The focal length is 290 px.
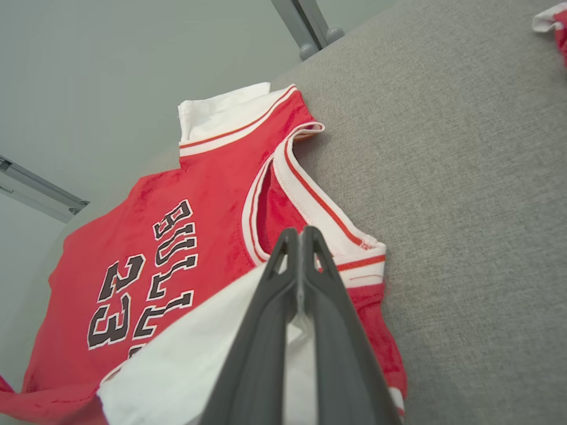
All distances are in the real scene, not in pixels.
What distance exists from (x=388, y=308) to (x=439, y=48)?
203 millimetres

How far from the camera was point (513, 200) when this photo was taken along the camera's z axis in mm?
138

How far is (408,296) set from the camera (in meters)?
0.144

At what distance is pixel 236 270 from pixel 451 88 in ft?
0.635

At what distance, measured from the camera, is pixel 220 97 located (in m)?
0.353

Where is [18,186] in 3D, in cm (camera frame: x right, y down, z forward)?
(-86.3, -8.5, 93.1)

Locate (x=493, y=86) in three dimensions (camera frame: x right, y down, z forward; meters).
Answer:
(0.130, -0.078, 0.175)

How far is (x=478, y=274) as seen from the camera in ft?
0.433

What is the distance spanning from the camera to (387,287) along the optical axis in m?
0.152

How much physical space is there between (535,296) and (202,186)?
0.858 feet

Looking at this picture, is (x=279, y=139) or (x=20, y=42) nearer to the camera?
(x=279, y=139)

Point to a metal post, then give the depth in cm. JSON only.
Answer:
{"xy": [303, 24], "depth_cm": 64.2}

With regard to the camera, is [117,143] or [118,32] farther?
[117,143]

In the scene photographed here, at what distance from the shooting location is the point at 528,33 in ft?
0.592

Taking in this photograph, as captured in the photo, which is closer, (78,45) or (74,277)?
(74,277)

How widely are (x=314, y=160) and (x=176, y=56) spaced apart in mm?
634

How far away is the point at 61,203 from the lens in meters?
1.045

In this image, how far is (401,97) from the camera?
0.213m
